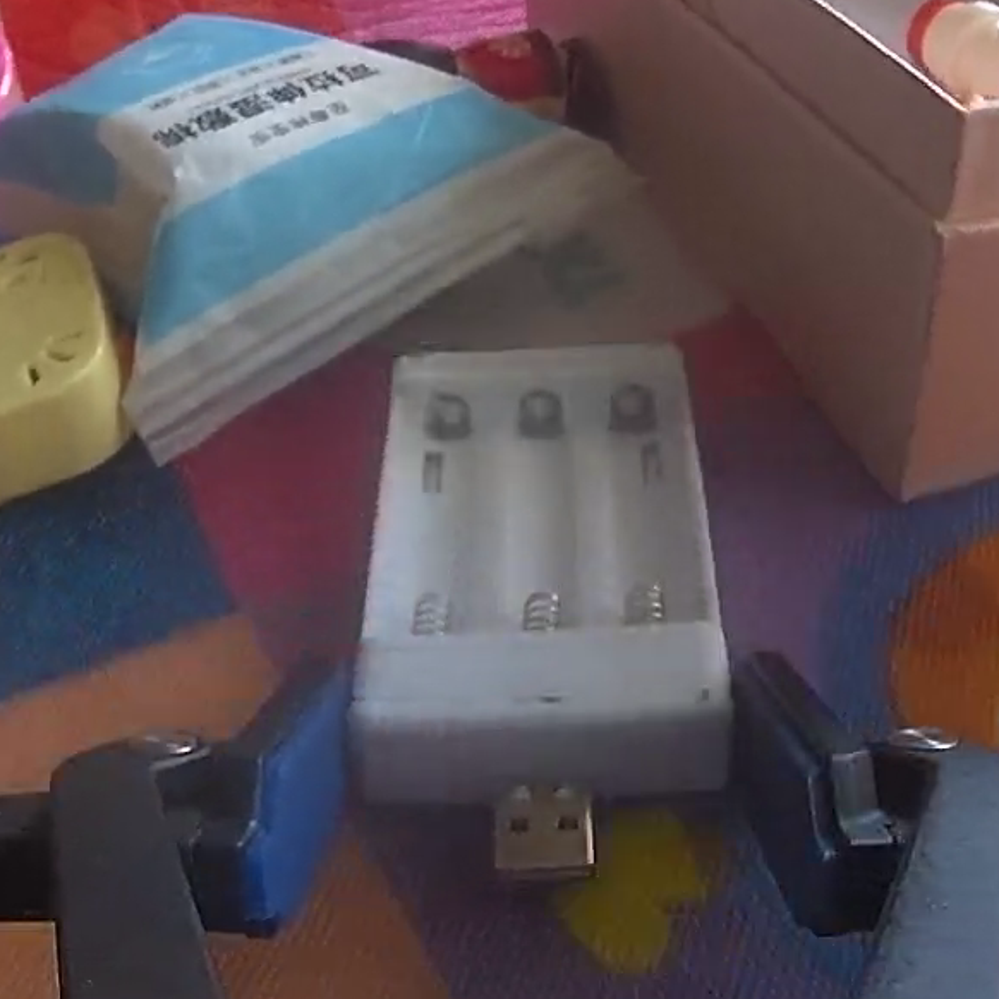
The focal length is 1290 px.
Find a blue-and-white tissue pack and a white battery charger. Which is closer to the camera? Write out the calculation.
Blue-and-white tissue pack: at (275, 206), depth ≈ 20.6 cm
White battery charger: at (541, 550), depth ≈ 15.2 cm
Depths: 15.2 < 20.6
Closer to the camera: white battery charger
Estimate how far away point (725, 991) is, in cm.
13.4
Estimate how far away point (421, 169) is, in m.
0.218
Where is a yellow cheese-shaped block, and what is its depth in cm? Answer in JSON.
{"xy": [9, 369], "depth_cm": 19.3}
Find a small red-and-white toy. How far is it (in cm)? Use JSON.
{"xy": [987, 43], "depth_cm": 28.3}
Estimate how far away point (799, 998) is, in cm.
13.3
